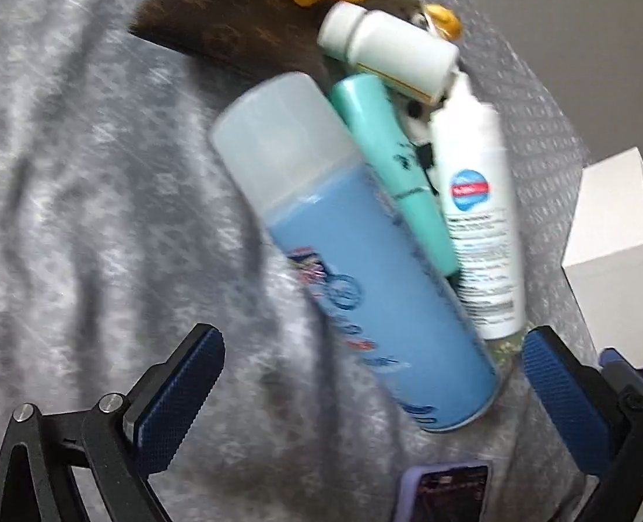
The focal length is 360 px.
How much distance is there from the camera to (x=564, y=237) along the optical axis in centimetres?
36.3

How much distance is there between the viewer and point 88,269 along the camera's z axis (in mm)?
151

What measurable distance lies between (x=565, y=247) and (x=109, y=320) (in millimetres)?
444

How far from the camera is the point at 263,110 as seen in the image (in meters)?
0.145

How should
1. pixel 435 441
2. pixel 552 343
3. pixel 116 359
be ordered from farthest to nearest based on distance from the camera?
pixel 435 441 > pixel 116 359 > pixel 552 343

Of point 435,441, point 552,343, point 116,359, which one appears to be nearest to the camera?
point 552,343

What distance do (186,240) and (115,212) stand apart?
4.4 cm

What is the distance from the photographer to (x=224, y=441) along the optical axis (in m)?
0.156

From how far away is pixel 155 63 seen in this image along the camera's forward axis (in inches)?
7.79

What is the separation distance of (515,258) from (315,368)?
0.442ft

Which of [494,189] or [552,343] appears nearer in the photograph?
[552,343]

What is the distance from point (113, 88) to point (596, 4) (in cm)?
72.7

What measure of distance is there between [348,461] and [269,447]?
1.90 inches

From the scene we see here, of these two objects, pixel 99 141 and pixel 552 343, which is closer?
pixel 552 343

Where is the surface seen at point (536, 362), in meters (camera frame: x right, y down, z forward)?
(0.067, 0.035, 0.097)

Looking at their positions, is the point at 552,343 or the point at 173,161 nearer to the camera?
the point at 552,343

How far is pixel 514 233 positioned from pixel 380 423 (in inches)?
5.56

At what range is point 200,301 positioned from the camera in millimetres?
175

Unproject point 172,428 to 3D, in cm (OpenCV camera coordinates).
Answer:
(-4.2, 4.7, 8.5)

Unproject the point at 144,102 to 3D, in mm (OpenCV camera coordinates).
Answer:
(-117, -96, 192)

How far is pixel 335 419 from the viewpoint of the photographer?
18.5 cm

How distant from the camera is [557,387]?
0.081m

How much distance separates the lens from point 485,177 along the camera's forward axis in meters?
0.186
